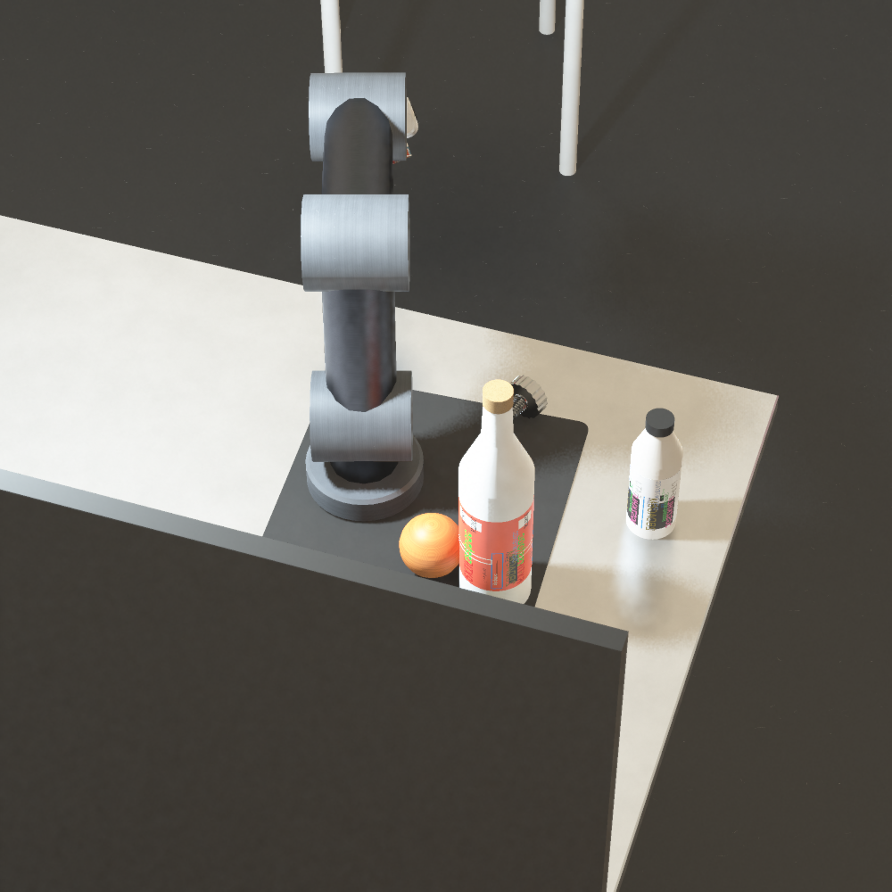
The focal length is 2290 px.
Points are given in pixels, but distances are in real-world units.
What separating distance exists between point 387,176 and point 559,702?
803mm

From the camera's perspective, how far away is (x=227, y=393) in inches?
103.15

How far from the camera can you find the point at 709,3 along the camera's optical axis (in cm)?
411.3

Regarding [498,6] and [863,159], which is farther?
[498,6]

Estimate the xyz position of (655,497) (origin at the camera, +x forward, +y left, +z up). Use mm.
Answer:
(2418, -221, -54)

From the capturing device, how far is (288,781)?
6.593 ft

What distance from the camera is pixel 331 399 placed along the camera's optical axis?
240.8cm

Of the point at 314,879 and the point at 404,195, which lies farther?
the point at 404,195

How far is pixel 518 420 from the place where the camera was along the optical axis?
101.81 inches

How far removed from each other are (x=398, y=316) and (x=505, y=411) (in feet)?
1.73

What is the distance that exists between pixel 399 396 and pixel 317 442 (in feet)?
0.33

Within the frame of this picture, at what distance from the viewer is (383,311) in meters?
2.34

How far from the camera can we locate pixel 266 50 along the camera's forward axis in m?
4.03

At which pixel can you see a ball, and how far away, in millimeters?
[430,545], 2384 millimeters

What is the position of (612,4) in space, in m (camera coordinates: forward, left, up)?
(4.113, -0.299, 0.795)

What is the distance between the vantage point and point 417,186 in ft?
12.41

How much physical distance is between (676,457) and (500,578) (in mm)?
225

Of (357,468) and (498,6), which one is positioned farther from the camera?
(498,6)
